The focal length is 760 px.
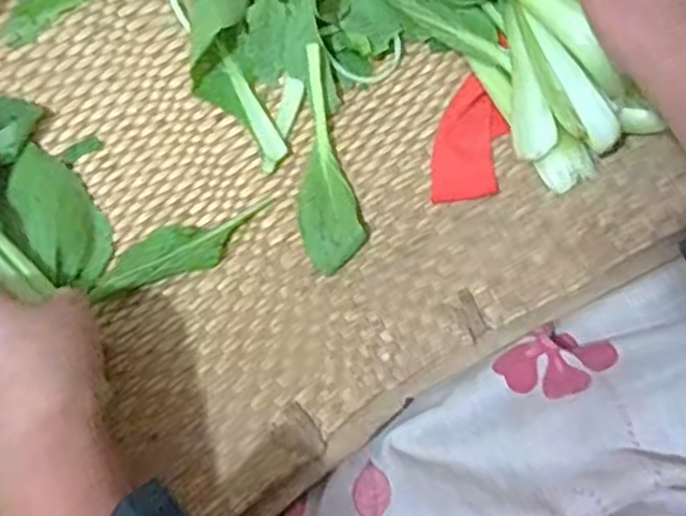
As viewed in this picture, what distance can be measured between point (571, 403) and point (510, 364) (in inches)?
1.45

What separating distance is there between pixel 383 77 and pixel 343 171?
0.246 ft

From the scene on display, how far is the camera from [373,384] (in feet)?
1.344

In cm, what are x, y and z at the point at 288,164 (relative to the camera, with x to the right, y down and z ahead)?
(-3.5, -6.1, 48.9)

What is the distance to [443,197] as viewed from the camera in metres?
0.456

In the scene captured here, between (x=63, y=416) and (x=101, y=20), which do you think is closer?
(x=63, y=416)

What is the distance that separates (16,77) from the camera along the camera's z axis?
0.524 metres

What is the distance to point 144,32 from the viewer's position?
0.530m

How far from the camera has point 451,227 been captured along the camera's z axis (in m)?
0.453

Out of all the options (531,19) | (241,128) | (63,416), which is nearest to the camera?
(63,416)

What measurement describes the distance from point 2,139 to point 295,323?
0.774ft

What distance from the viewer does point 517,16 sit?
1.471 ft

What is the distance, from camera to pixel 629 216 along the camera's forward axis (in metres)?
0.421

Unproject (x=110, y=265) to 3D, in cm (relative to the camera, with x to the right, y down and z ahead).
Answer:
(-14.4, 0.4, 46.9)

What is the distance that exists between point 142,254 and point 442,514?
225mm

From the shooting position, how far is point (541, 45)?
0.440 m

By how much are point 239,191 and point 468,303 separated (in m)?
0.164

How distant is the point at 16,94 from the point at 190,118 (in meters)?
0.127

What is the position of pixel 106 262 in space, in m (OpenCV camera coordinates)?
(-0.147, 0.002, 0.471)

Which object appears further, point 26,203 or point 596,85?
point 26,203

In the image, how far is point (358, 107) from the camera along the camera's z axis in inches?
19.82

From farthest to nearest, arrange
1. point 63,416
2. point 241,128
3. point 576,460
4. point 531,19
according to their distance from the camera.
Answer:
point 241,128
point 531,19
point 576,460
point 63,416
